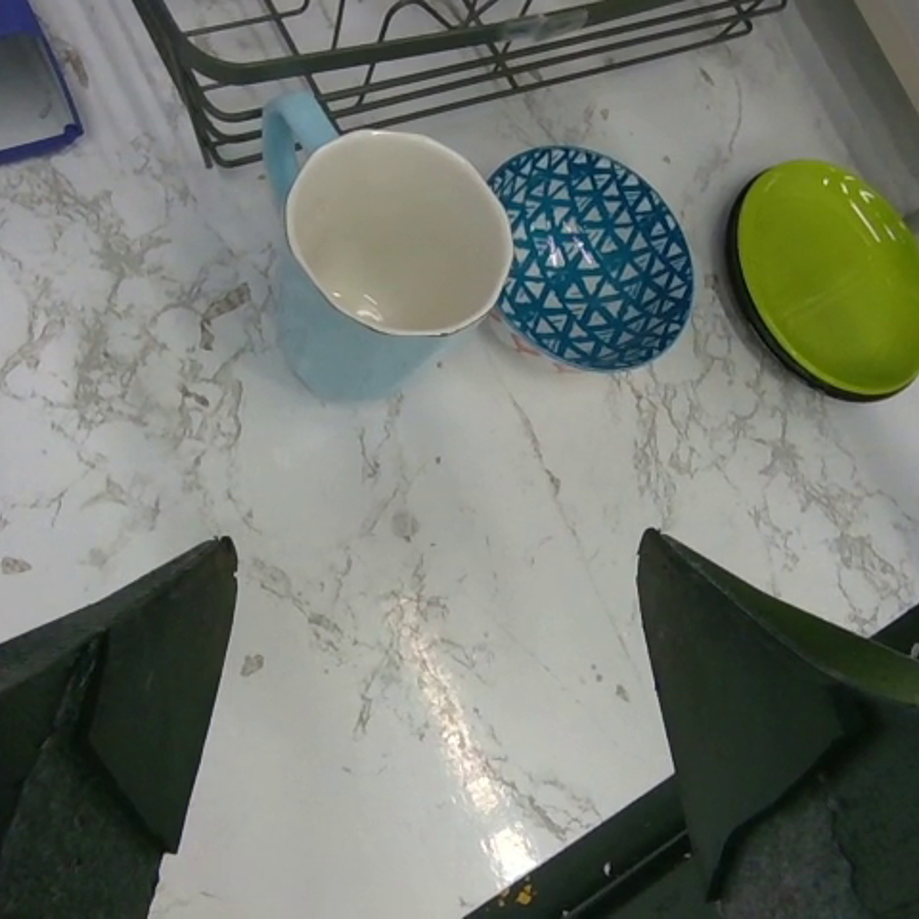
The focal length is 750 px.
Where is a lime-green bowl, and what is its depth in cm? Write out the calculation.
Position in the image: (829, 272)
Endpoints: (764, 175), (905, 387)
Size in the image = sqrt((905 - 764)^2 + (387 - 175)^2) = 255 px
True size: about 15.1 cm
Depth = focal length * true size / size in the image = 750 * 15.1 / 255 = 44.4 cm
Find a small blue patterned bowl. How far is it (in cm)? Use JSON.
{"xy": [596, 297], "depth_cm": 40.6}
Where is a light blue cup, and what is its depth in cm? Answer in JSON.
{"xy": [397, 259], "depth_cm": 31.7}
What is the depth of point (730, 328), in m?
0.449
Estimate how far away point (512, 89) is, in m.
0.437
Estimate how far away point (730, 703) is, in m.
0.101
